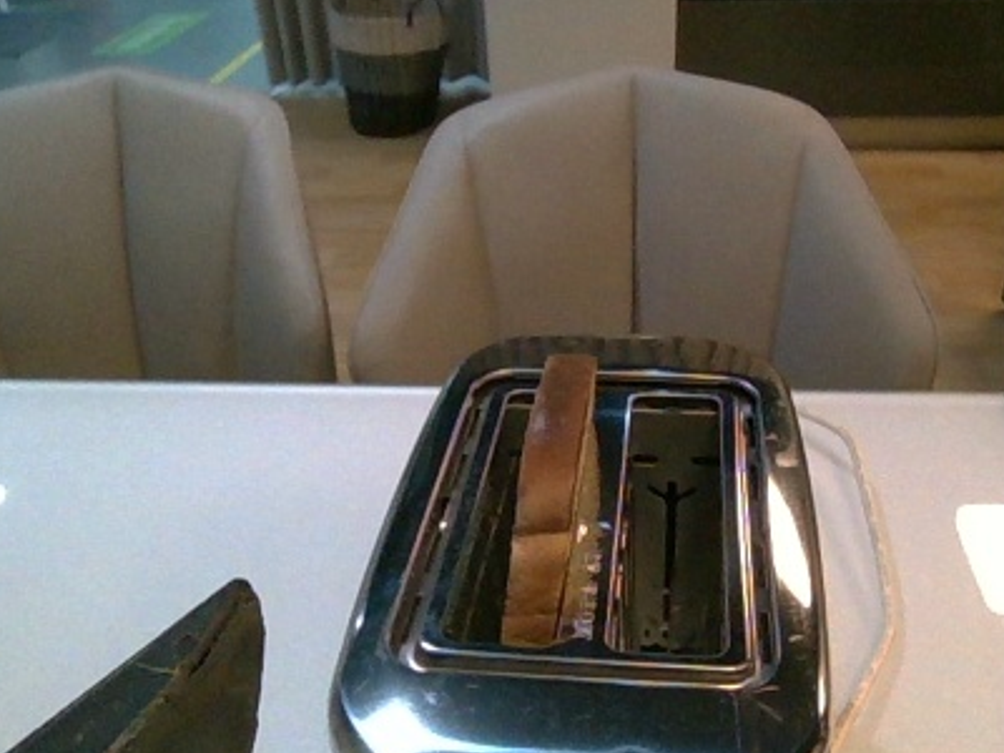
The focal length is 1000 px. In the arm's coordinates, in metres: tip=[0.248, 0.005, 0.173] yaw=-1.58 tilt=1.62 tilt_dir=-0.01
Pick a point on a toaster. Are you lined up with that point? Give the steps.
Toaster: at (591, 749)
Spot straight below the gripper: below the image
Offset right in the image ≈ -0.012 m
Offset up in the image ≈ 0.123 m
Image right, in the arm's axes = (cos(yaw), sin(yaw)) = (cos(-1.58), sin(-1.58)) = (-0.009, -1.000)
Image up, in the arm's axes = (-sin(yaw), cos(yaw)) = (1.000, -0.009)
Move = offset right × image right + offset up × image up = -0.012 × (-0.009, -1.000) + 0.123 × (1.000, -0.009) = (0.123, 0.011) m
Goal = tip + move = (0.248, 0.005) + (0.123, 0.011) = (0.371, 0.016) m
Length of the move = √(0.123² + 0.011²) = 0.123 m
Lined up (within 0.02 m)? 0.123 ≥ 0.02, so no
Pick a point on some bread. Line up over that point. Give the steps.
Bread: at (553, 503)
Spot straight below the gripper: below the image
Offset right in the image ≈ -0.025 m
Offset up in the image ≈ 0.195 m
Image right, in the arm's axes = (cos(yaw), sin(yaw)) = (cos(-1.58), sin(-1.58)) = (-0.009, -1.000)
Image up, in the arm's axes = (-sin(yaw), cos(yaw)) = (1.000, -0.009)
Move = offset right × image right + offset up × image up = -0.025 × (-0.009, -1.000) + 0.195 × (1.000, -0.009) = (0.195, 0.023) m
Goal = tip + move = (0.248, 0.005) + (0.195, 0.023) = (0.443, 0.028) m
Length of the move = √(0.195² + 0.023²) = 0.196 m
Lined up to begin with (within 0.02 m)? 0.196 ≥ 0.02, so no
